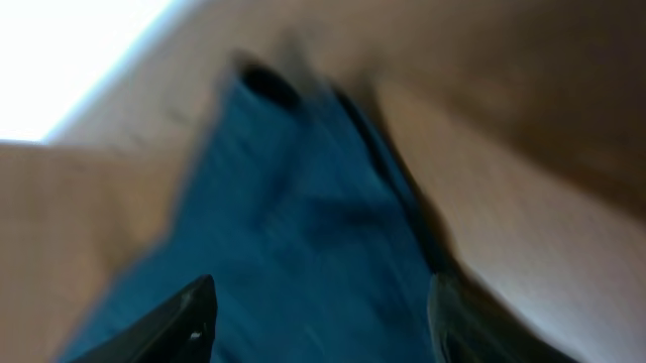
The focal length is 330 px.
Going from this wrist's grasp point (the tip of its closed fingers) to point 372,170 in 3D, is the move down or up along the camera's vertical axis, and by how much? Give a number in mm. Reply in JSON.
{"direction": "up", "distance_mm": 40}

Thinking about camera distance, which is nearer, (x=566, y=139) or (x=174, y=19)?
(x=566, y=139)

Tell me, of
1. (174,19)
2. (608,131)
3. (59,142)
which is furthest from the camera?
(59,142)

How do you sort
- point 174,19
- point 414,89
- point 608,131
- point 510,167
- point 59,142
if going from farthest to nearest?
point 59,142
point 174,19
point 414,89
point 510,167
point 608,131

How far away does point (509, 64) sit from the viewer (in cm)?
13.7

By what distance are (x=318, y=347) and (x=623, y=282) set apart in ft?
0.534

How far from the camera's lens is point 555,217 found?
128 millimetres

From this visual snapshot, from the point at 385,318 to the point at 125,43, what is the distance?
1.389 feet

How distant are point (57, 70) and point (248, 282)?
0.421 meters

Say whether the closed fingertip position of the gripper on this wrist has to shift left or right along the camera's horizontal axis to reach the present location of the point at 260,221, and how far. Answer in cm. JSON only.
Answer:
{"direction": "left", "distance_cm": 4.5}

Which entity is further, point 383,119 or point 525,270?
point 383,119

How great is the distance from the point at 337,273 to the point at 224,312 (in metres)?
0.138

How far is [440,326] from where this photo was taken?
8.4 centimetres

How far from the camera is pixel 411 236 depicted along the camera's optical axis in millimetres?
169

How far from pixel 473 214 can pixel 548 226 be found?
0.028 metres

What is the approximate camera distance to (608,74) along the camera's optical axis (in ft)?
0.383

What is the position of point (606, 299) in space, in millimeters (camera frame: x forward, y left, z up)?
(119, -104, -44)

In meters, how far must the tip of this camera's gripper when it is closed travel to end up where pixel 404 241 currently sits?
0.088

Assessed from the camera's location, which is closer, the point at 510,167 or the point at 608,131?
the point at 608,131

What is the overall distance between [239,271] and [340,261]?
107 mm

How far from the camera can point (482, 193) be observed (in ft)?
0.477

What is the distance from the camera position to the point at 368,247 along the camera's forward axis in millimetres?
186

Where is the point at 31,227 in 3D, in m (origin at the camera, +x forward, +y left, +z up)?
(0.794, 0.706, -0.116)

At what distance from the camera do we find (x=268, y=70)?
9.39 inches

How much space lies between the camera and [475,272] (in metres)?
0.148

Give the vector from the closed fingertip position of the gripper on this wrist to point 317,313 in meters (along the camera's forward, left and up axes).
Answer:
(0.118, 0.001, -0.052)

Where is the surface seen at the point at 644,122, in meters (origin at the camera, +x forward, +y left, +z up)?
(0.111, -0.111, 0.020)
